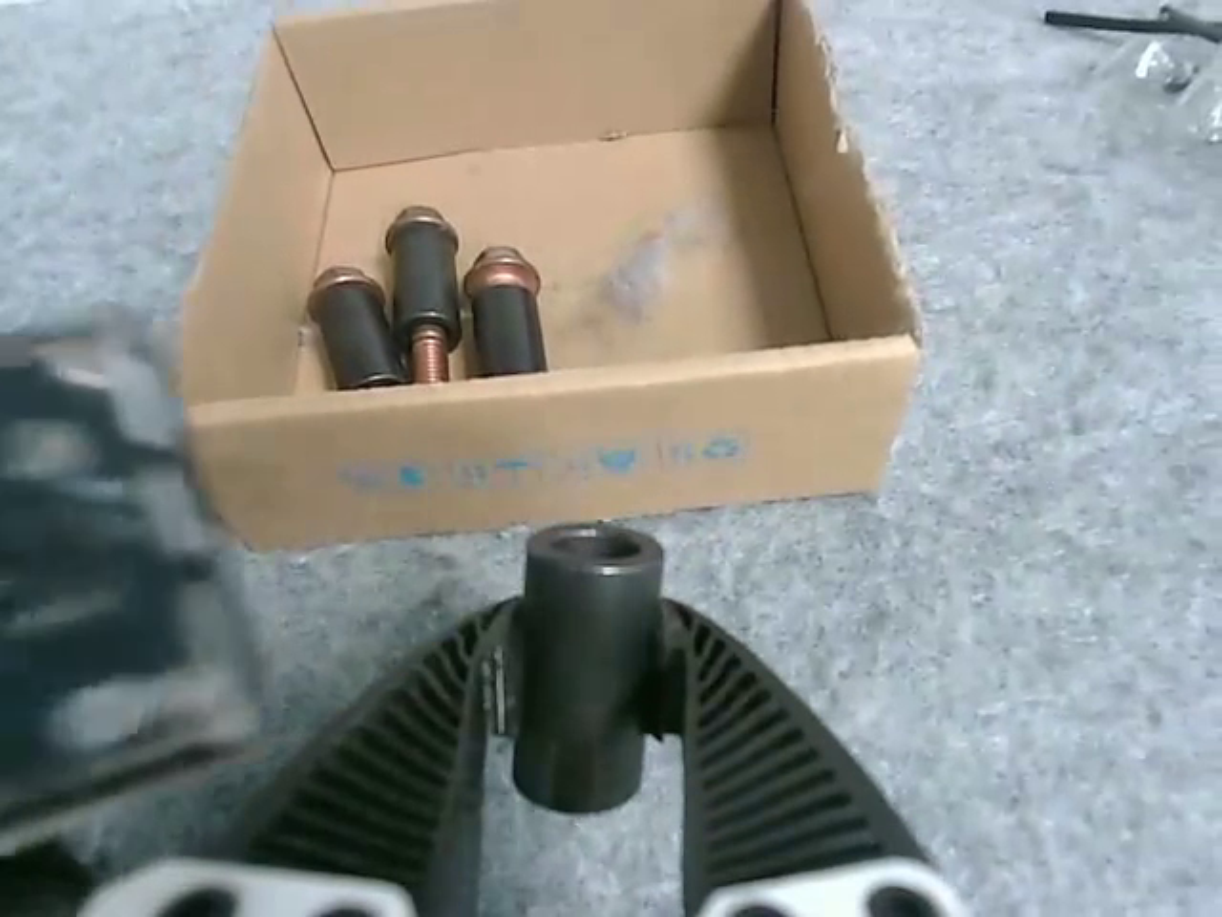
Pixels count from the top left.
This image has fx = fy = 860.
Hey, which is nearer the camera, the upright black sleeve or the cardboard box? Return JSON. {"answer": "upright black sleeve"}
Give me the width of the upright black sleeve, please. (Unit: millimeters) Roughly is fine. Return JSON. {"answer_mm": 22}
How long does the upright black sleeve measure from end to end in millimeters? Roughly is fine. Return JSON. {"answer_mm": 41}
